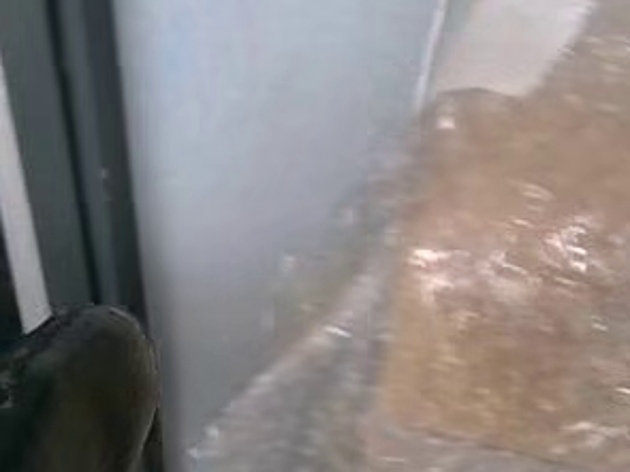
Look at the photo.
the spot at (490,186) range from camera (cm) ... 17.2
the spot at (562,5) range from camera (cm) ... 19.6
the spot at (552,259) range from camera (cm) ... 16.4
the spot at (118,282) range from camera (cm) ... 85.0
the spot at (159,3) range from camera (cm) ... 74.6
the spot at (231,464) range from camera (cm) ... 22.1
